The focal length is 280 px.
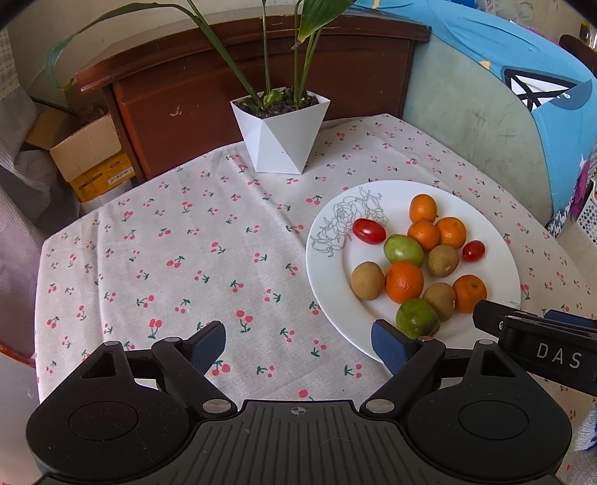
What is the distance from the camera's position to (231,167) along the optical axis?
12.99 inches

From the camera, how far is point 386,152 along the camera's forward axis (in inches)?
13.63

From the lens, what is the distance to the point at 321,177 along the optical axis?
1.026ft

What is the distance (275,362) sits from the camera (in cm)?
18.8

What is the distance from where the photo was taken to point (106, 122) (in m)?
0.32

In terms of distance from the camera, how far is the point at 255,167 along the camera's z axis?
321 mm

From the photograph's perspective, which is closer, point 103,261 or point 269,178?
point 103,261

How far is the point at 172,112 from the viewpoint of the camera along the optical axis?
26.8cm

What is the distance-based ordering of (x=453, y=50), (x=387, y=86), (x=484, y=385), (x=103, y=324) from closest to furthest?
(x=484, y=385)
(x=103, y=324)
(x=453, y=50)
(x=387, y=86)

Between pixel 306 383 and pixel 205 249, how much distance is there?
150mm

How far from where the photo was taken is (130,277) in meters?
0.23

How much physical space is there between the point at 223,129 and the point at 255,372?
0.953 feet

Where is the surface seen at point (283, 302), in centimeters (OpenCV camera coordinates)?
(-1.3, 3.5, 21.7)

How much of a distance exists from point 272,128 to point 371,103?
240 millimetres

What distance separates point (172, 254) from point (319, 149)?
9.11 inches

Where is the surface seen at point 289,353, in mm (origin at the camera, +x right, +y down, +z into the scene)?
(-7, 68, 192)

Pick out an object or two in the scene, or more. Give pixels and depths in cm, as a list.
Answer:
- brown wooden cabinet (224, 93): 28.3 cm
- white faceted pot (280, 134): 26.2 cm
- white plate (336, 299): 20.5 cm

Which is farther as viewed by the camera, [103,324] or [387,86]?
[387,86]
